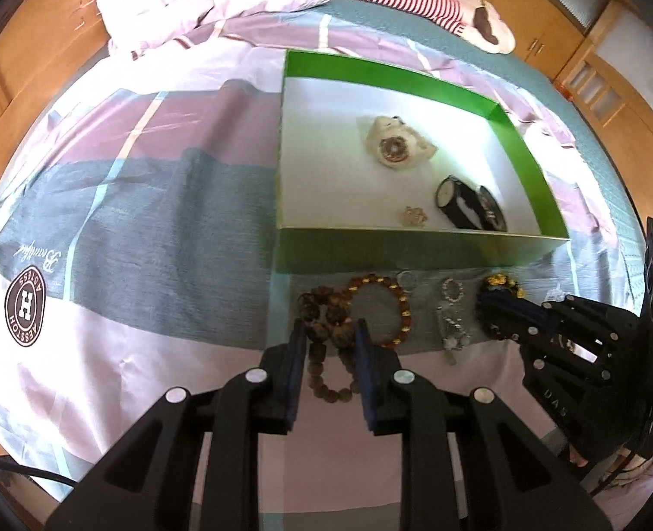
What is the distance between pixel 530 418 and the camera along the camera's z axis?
180mm

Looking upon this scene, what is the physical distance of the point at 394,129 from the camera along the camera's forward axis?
0.705 feet

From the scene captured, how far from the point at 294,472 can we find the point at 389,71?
36.5 cm

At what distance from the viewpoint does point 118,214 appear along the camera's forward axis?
176 millimetres

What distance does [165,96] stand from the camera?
0.236 meters

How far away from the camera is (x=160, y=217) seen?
0.571ft

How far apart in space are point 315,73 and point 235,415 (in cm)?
28.5

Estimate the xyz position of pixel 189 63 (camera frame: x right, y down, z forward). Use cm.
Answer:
(-19.6, -28.6, 25.7)

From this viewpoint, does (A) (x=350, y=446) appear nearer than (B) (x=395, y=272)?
Yes

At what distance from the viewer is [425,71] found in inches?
14.09

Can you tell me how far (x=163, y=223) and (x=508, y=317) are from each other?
0.258 metres

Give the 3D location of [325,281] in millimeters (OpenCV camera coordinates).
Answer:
(0, 11, 196)

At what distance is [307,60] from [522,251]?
0.274 meters

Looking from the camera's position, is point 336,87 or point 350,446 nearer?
point 350,446

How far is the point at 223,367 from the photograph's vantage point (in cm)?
16.0

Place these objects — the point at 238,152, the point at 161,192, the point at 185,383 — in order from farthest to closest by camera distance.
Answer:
1. the point at 238,152
2. the point at 161,192
3. the point at 185,383

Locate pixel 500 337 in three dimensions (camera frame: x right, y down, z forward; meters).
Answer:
(0.161, 0.068, 0.203)

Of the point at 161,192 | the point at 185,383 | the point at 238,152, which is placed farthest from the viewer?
the point at 238,152

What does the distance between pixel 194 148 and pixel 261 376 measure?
20.5 cm

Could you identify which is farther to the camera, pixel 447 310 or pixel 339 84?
pixel 339 84

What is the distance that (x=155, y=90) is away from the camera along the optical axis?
0.774 feet

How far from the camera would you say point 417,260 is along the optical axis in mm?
187

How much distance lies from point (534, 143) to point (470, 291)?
15.73 inches
